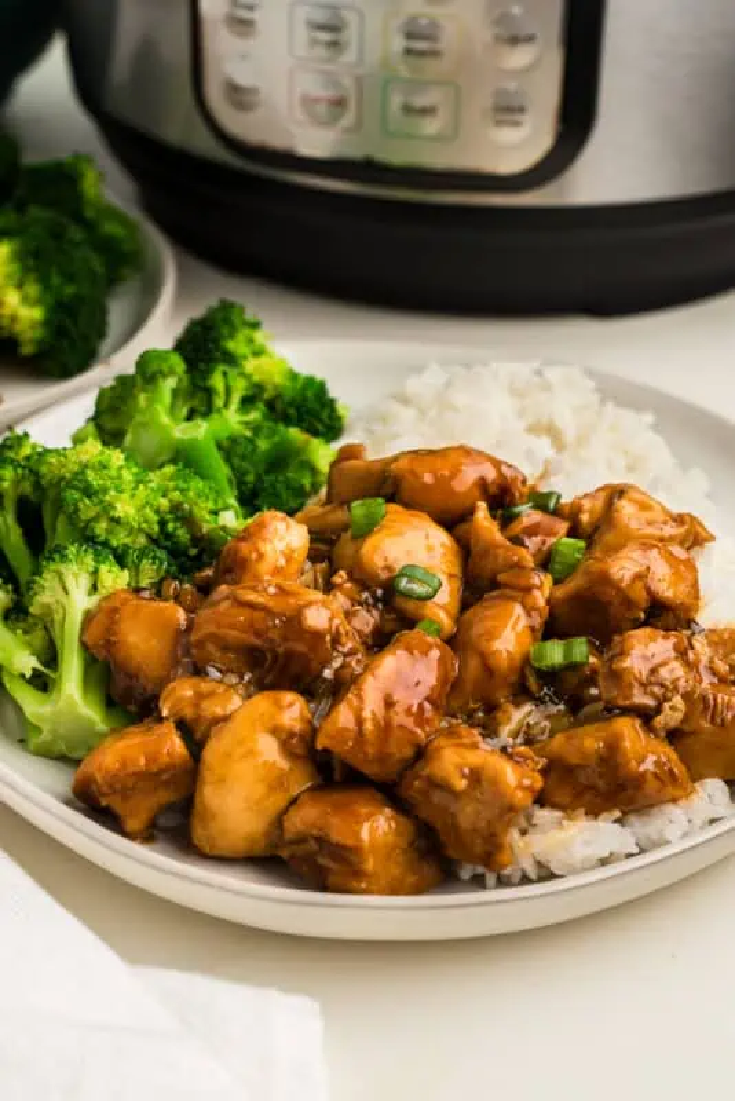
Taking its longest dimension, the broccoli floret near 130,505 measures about 62mm.
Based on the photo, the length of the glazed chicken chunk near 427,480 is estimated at 61mm.
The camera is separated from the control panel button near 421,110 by 876mm.
